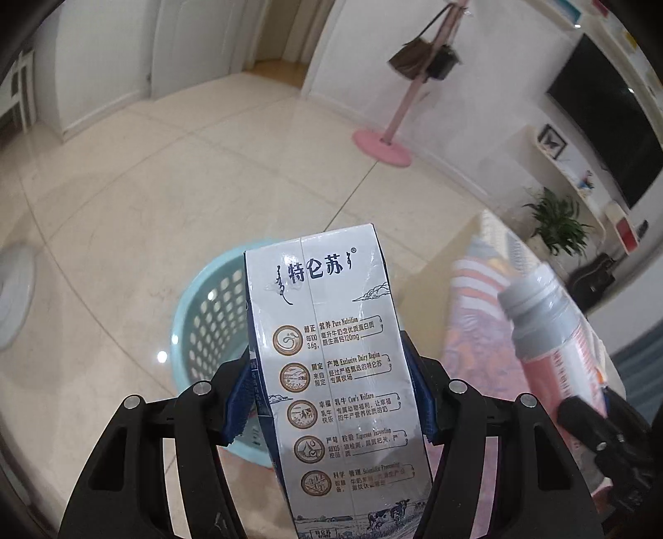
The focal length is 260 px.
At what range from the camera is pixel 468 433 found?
53 mm

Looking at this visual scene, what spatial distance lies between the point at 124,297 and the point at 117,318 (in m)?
0.058

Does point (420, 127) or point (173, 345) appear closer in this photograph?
point (173, 345)

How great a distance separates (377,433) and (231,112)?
59.32 inches

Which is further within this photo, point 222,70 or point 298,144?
point 222,70

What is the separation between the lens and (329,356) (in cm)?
8.6

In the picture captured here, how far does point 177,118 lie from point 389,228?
1.206 metres

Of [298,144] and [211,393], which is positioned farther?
[298,144]

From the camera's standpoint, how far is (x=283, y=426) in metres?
0.079

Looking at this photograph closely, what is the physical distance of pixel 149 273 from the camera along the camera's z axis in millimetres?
558

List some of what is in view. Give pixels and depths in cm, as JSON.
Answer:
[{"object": "white milk carton", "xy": [332, 365], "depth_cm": 8.4}, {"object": "tiled floor", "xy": [166, 187], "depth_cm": 72.1}, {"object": "light-blue perforated basket", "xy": [207, 324], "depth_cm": 30.3}]

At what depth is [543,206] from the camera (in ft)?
3.765

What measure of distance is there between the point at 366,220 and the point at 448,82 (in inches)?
42.37

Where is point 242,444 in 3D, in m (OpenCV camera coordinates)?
(-0.081, 0.156, 0.185)

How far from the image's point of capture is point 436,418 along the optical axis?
64 millimetres

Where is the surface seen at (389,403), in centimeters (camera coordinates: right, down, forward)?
(2.0, 4.5, 7.9)

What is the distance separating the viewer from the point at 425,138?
1390mm

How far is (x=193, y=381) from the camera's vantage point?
0.218 meters
